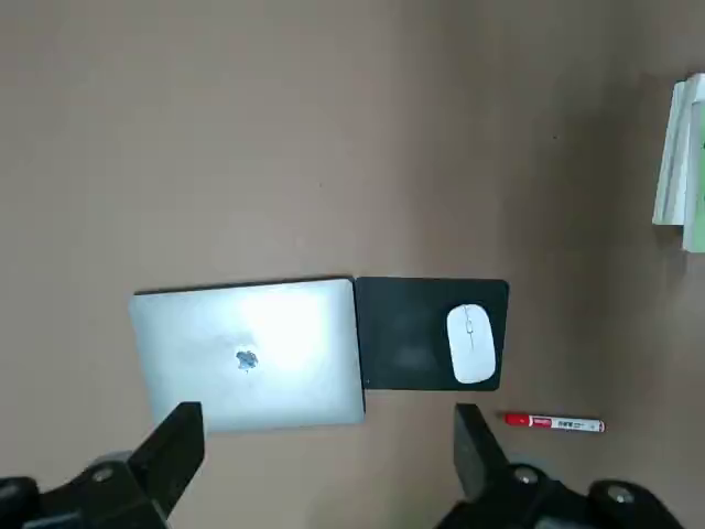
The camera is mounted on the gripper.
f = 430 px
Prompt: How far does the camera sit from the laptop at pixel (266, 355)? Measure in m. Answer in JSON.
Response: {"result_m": 0.59}

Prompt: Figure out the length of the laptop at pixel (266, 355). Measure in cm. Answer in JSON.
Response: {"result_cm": 31}

